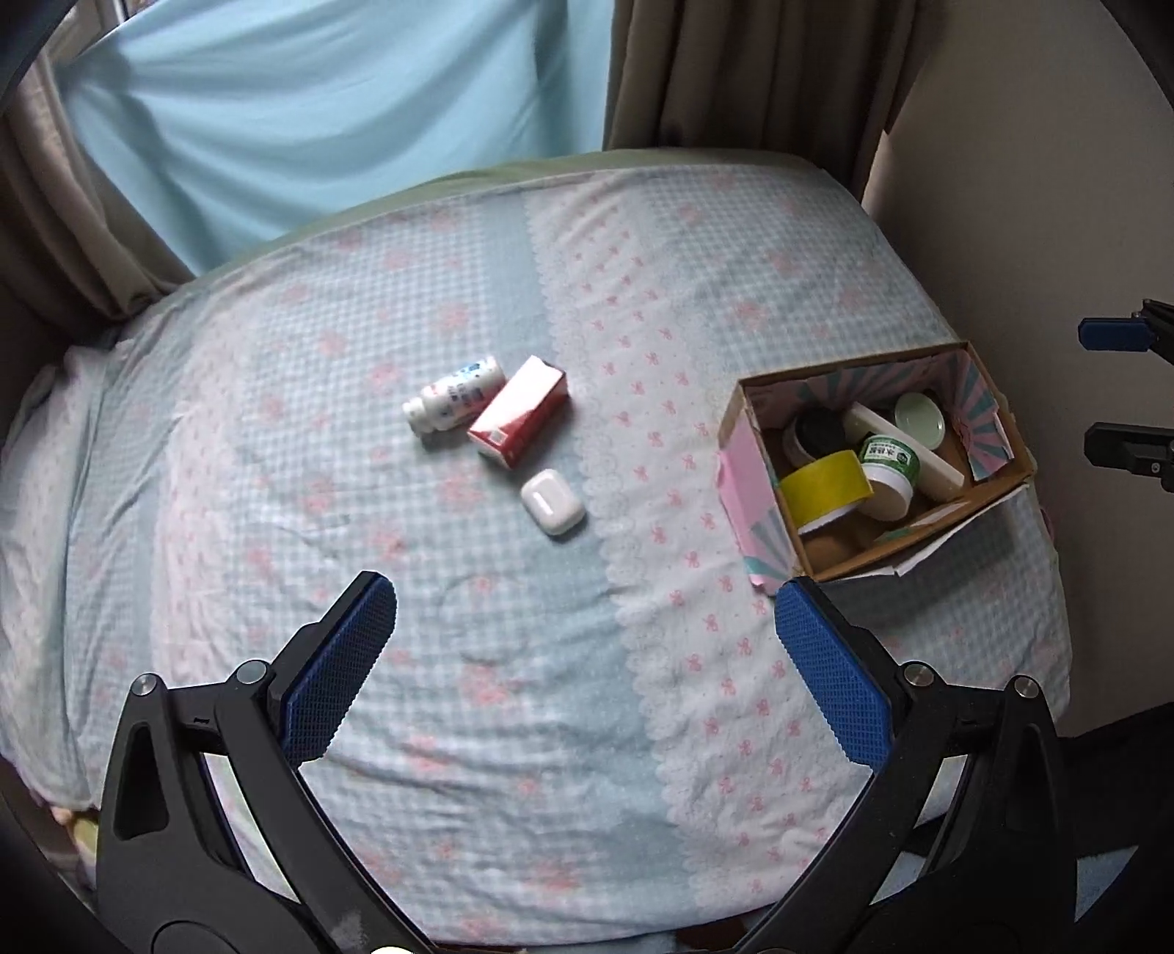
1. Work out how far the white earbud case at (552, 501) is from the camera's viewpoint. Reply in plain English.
Close to 40.6cm.
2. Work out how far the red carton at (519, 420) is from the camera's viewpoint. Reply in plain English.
Close to 41.6cm.
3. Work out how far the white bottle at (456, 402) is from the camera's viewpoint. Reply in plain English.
Close to 42.8cm.
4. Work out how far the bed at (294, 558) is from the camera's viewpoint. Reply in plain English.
Close to 39.6cm.
